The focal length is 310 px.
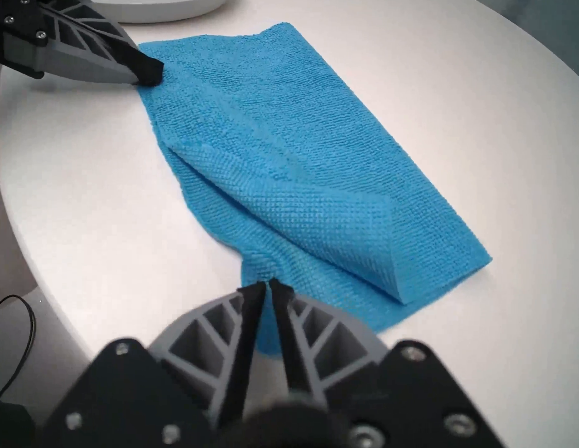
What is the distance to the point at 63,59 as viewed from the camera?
0.448ft

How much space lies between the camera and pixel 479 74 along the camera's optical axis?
315 millimetres

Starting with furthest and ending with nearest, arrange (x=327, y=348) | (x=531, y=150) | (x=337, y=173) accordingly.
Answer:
(x=531, y=150)
(x=337, y=173)
(x=327, y=348)

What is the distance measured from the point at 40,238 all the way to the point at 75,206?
0.021 meters

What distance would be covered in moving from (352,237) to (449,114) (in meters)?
0.191

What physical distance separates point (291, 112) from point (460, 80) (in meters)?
0.211

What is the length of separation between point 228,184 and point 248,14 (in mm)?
219

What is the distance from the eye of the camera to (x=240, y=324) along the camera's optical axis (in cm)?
8.7

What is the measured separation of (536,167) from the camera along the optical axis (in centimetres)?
23.9

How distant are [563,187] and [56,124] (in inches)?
14.91

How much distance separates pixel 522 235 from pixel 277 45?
228mm

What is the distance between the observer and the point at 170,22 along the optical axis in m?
0.230

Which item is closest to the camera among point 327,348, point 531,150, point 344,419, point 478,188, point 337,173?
point 344,419

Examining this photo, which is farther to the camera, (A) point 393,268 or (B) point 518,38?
(B) point 518,38

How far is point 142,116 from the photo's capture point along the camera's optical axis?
0.166 metres

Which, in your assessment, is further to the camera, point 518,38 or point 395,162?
point 518,38

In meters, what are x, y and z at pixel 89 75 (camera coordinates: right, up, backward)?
(-0.116, 0.086, -0.154)

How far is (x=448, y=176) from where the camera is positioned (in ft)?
0.656

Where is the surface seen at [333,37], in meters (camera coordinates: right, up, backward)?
(0.044, 0.180, -0.277)

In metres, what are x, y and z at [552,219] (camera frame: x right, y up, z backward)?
(0.195, 0.002, -0.206)

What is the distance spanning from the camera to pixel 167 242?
130 mm

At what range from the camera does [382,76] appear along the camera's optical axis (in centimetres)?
25.4

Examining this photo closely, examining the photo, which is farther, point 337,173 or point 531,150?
point 531,150
